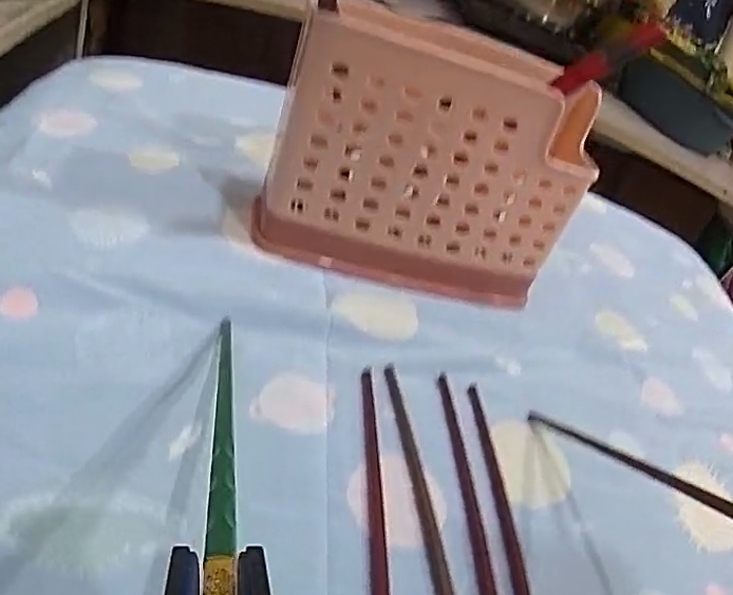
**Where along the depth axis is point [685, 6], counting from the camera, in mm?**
approx. 1142 millimeters

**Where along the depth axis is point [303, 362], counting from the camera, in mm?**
approx. 318 millimeters

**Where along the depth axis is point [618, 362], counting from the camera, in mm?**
approx. 422 millimeters

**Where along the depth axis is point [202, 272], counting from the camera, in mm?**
approx. 344 millimeters

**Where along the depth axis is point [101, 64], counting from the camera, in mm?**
approx. 534 millimeters

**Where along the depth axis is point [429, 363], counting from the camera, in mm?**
approx. 348 millimeters

